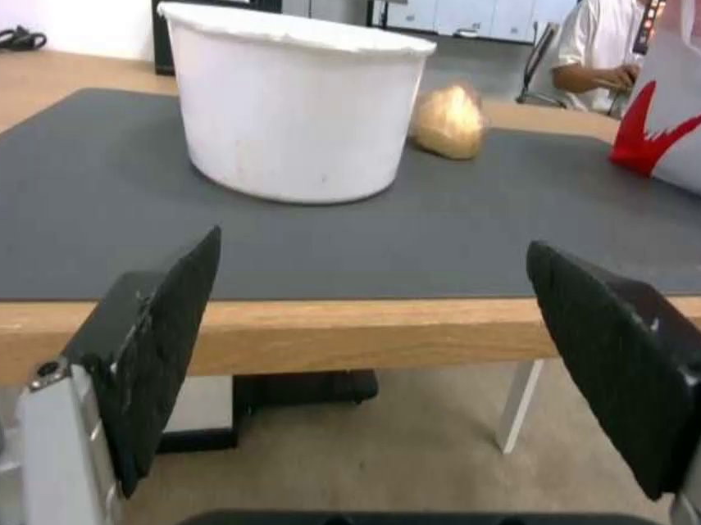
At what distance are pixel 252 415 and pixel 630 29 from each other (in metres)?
2.104

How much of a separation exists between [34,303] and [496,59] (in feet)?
11.387

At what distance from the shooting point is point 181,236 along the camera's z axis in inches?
10.05

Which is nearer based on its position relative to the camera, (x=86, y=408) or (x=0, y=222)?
(x=86, y=408)

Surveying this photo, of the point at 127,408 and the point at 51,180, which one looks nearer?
the point at 127,408

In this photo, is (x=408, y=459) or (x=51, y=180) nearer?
(x=51, y=180)

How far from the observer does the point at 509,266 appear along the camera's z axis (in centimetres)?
28.9

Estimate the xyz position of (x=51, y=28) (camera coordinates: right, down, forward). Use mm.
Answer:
(-539, -317, 692)

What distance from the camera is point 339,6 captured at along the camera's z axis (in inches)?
108.09

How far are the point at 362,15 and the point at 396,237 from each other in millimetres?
2804

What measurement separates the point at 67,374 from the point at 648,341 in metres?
0.115

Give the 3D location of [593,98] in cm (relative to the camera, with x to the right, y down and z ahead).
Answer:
(113.1, -57.4, 186.5)

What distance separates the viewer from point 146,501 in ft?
3.169

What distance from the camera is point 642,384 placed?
0.085 meters

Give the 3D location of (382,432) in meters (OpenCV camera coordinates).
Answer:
(0.096, 0.385, 1.217)

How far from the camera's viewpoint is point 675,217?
0.426 m

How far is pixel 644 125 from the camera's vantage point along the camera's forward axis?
0.506 m

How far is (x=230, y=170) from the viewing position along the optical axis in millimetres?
305

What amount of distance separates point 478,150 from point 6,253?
1.468 feet

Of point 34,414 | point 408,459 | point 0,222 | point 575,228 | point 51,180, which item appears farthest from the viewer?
point 408,459

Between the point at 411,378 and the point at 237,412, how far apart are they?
59.9 centimetres

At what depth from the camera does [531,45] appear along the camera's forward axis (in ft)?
10.037

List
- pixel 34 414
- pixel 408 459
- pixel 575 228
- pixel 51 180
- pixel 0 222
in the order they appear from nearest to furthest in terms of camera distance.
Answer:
pixel 34 414 < pixel 0 222 < pixel 51 180 < pixel 575 228 < pixel 408 459
